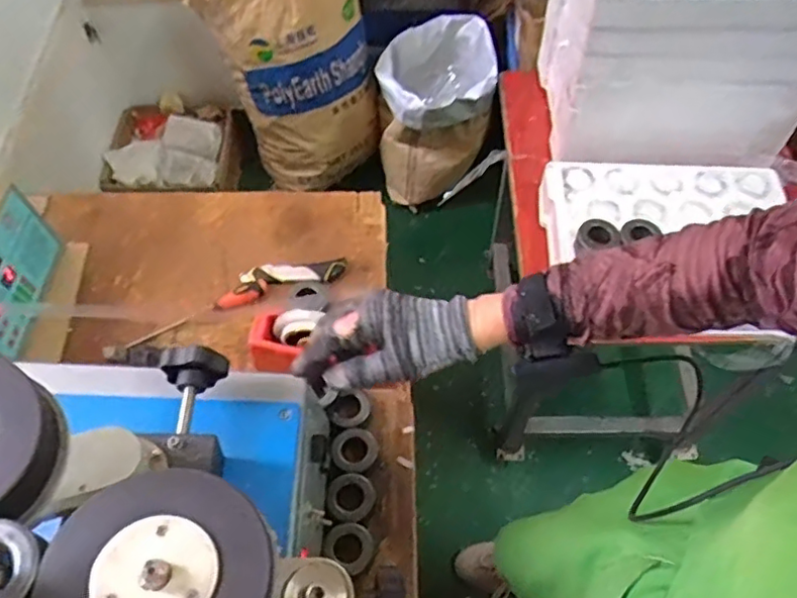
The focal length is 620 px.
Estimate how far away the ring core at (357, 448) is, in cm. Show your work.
Endpoints: (330, 451), (379, 451)
Actual size ≈ 6.6 cm
Apparent size = 379 - 330 = 49 px
Distance = focal length × actual size / apparent size = 620 × 6.6 / 49 = 83.5 cm
